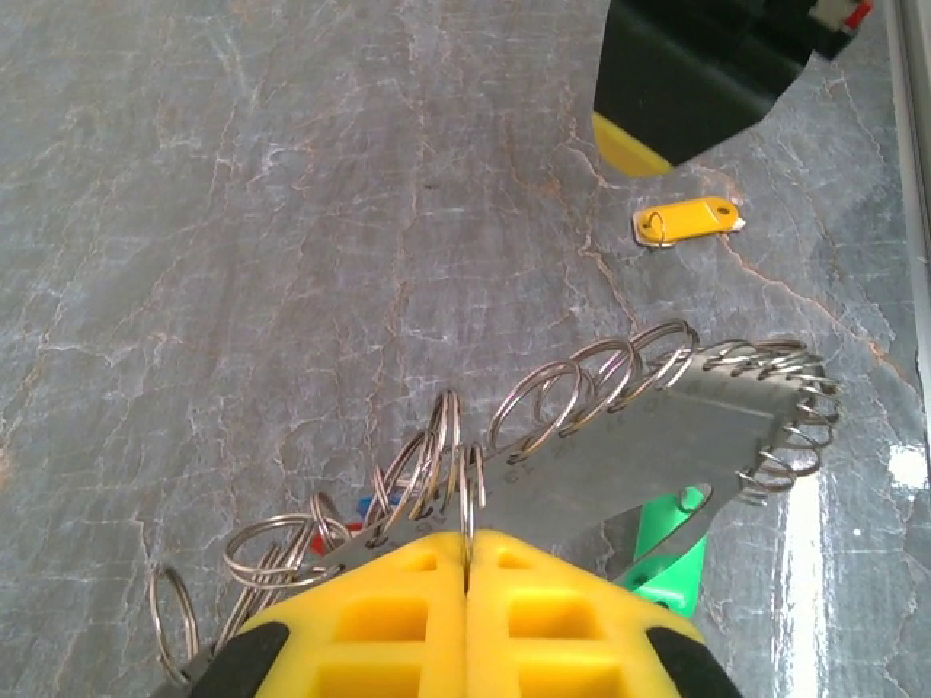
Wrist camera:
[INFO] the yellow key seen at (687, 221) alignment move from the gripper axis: 105 mm to the right / 9 mm up
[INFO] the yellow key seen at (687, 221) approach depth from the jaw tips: 205 mm
